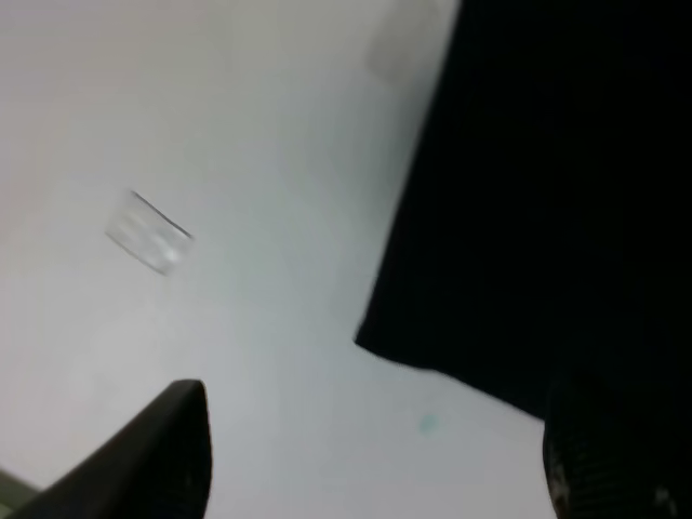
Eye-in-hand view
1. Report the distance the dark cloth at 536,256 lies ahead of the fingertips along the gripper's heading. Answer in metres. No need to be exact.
Approximately 0.13 m.
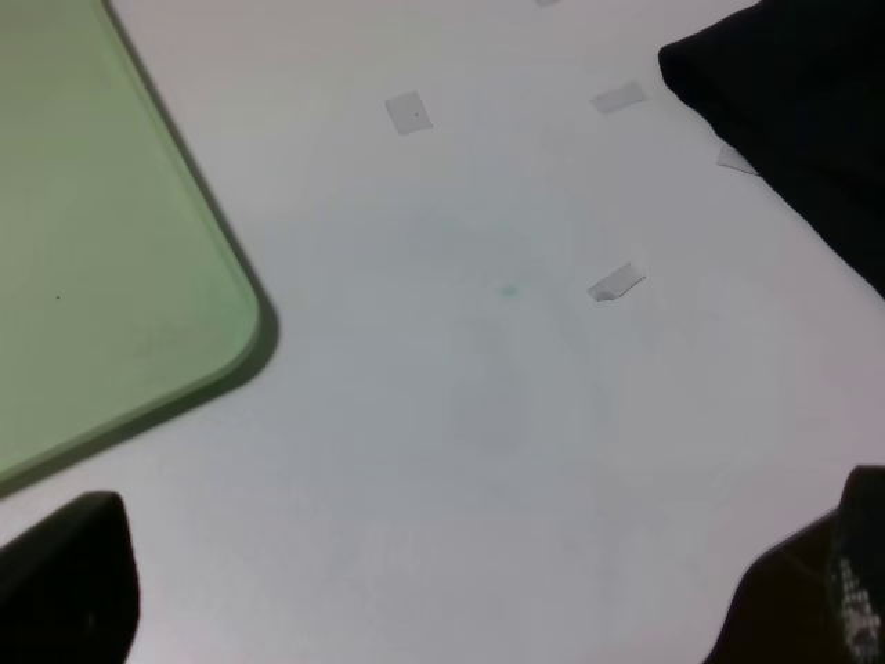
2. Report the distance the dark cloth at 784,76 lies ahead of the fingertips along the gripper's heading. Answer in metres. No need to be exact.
Approximately 0.38 m.
